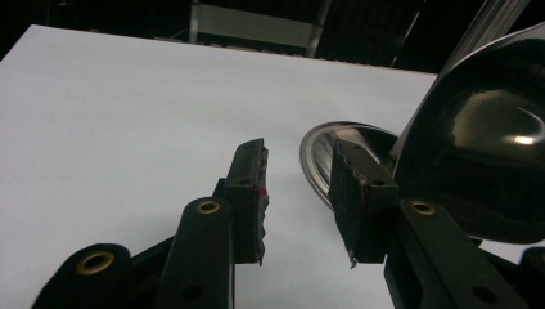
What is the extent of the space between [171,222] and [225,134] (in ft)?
0.292

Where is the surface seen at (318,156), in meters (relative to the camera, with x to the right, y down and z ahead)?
(0.035, 0.001, 0.218)

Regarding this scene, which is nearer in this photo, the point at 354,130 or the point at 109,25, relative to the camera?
the point at 354,130

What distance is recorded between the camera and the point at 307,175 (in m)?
0.200

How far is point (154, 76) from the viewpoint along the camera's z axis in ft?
0.859

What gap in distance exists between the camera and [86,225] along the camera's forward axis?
134 mm

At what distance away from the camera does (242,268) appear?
0.136m

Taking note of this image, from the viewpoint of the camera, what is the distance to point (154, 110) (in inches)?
8.68

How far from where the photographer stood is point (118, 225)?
0.138m

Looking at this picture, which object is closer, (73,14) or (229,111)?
(229,111)

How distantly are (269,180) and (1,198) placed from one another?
14.0 centimetres

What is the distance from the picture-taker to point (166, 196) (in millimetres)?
159

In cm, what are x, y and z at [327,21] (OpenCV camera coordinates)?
(34.1, -83.7, 174.4)

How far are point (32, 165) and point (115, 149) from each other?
4.1 centimetres

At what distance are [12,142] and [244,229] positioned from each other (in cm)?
17.3

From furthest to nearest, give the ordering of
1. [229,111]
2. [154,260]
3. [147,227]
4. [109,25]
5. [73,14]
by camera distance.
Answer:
1. [109,25]
2. [73,14]
3. [229,111]
4. [147,227]
5. [154,260]

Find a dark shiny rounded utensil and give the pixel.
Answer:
[494,135]

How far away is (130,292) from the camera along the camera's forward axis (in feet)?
0.176
